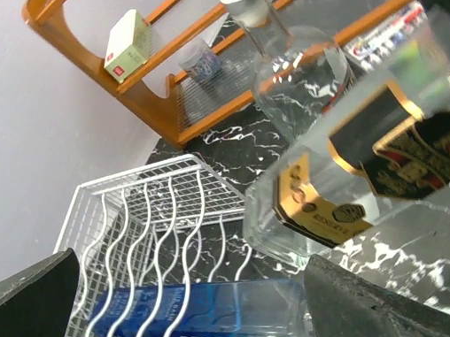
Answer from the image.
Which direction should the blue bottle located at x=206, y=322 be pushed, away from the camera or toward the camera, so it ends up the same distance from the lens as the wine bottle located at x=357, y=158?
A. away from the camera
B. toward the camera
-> B.
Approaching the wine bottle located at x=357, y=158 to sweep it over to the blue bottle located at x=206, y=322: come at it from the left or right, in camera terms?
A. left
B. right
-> B.
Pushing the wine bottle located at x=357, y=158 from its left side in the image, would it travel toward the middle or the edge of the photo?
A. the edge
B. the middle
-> A.
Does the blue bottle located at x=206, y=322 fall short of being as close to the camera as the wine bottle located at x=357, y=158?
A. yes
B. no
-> A.
